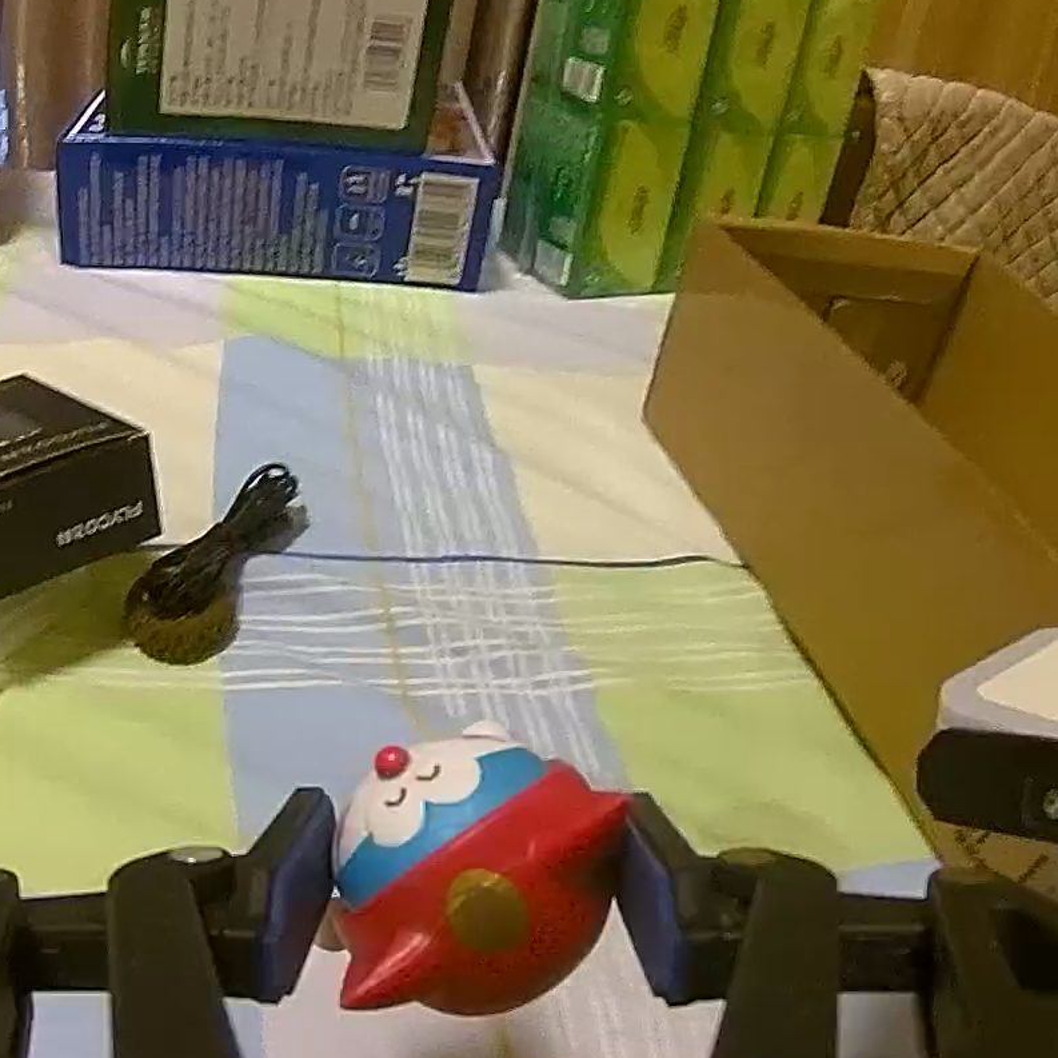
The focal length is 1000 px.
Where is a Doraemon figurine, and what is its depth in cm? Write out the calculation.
Pixel: (472, 849)
Edge pixels: (337, 860), (612, 877)
Size in the image = √((612 − 337)² + (877 − 860)²) = 276 px
Physical size ≈ 3.9 cm
Depth = focal length × physical size ÷ size in the image = 1000 × 3.9 ÷ 276 = 14.1 cm
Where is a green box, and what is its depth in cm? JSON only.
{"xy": [250, 24], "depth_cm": 50.7}
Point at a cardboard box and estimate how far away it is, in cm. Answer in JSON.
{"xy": [931, 470], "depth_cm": 34.0}
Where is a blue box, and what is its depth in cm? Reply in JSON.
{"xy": [227, 204], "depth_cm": 57.9}
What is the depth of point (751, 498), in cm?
46.1
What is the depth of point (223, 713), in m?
0.357
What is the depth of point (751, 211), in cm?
69.6
